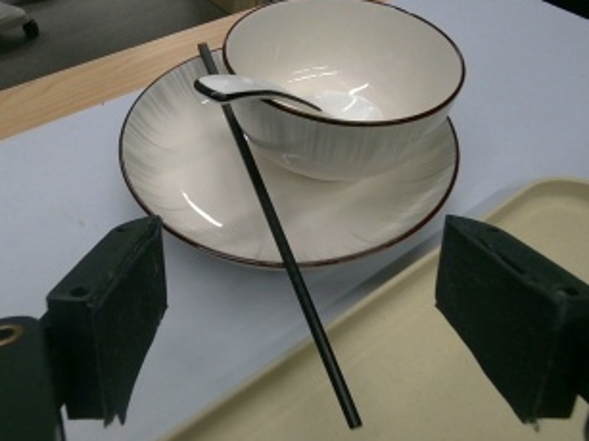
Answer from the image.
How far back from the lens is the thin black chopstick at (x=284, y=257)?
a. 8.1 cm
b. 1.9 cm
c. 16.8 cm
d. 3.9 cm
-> c
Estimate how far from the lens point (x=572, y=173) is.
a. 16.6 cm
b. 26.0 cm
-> b
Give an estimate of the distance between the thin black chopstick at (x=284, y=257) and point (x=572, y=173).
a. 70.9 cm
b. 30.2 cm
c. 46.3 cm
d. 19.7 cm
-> d
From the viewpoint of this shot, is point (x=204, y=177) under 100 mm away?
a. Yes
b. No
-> b
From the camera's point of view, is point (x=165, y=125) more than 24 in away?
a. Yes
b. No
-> b
